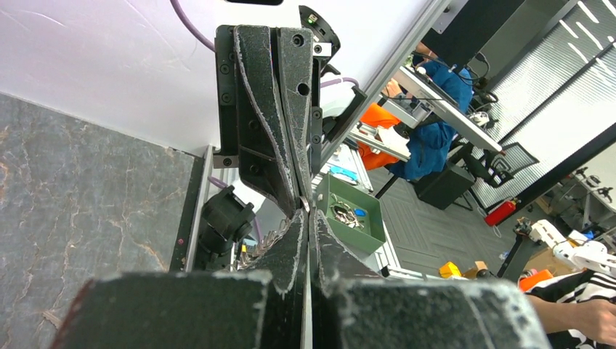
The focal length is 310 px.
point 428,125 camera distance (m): 1.51
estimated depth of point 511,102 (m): 4.23
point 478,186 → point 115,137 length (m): 4.40
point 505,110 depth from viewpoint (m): 4.27
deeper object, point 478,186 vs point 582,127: point 478,186
